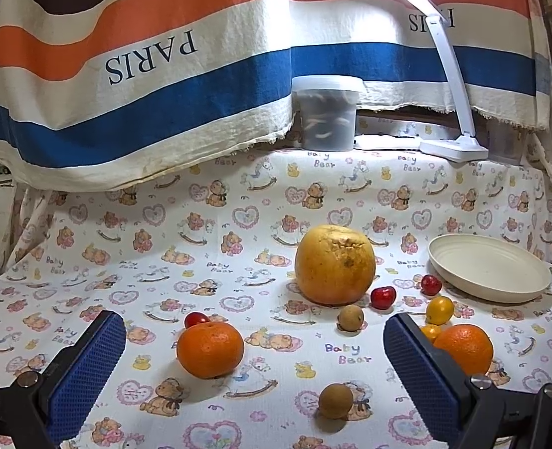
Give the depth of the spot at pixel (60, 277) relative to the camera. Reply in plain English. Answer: It's 37.3 centimetres away.
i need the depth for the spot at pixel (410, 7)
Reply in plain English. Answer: Depth: 40.1 centimetres.
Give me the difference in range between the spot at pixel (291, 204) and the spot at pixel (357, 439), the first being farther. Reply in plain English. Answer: Looks like 26.4 centimetres.
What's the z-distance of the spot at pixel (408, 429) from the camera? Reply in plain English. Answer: Its depth is about 15.4 centimetres.
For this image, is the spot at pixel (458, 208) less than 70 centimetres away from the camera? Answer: Yes
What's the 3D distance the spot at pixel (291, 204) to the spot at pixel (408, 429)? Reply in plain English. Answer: Close to 31.5 centimetres.
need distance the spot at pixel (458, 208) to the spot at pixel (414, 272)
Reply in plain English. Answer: 15.1 centimetres
